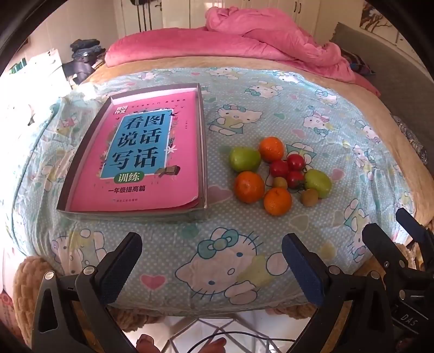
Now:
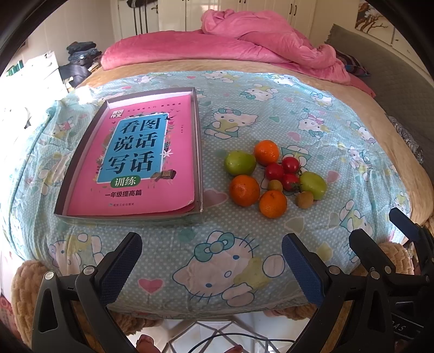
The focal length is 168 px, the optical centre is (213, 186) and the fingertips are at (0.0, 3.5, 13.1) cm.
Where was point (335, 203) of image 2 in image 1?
[339, 202]
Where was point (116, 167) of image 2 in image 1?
[120, 163]
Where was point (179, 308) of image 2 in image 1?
[181, 305]
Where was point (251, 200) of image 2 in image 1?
[255, 197]
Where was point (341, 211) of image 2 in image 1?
[346, 210]
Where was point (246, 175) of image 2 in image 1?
[250, 171]
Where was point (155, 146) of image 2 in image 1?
[159, 141]
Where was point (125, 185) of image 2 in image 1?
[129, 180]
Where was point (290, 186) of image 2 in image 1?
[295, 183]
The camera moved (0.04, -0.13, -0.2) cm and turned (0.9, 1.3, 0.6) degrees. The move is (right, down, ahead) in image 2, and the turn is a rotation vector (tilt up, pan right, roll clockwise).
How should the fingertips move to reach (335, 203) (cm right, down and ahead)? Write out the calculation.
Same point in image 1: (339, 202)
Lens distortion: too large to triangulate
Estimated depth ≈ 22.3 cm
Right of the camera ≈ 20.1 cm
Down from the camera ≈ 2.9 cm
From the fingertips = (right, down, depth) − fingertips = (20.1, 2.9, 22.3) − (0.0, 3.5, 13.1) = (20.1, -0.6, 9.2) cm
Between the fingers? no
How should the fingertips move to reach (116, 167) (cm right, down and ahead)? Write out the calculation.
Same point in image 1: (120, 163)
Lens distortion: too large to triangulate
Estimated depth ≈ 23.9 cm
Right of the camera ≈ -15.8 cm
Down from the camera ≈ -3.0 cm
From the fingertips = (right, down, depth) − fingertips = (-15.8, -3.0, 23.9) − (0.0, 3.5, 13.1) = (-15.8, -6.5, 10.8) cm
Between the fingers? no
